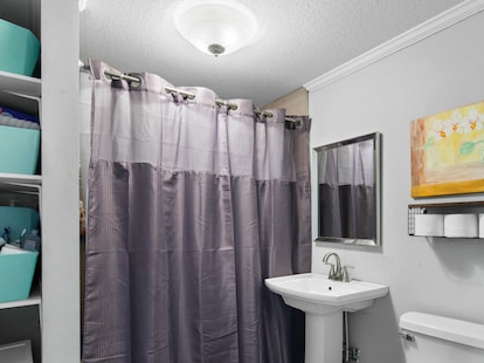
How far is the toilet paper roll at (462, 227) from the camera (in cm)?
140.3
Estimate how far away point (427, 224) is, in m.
1.527
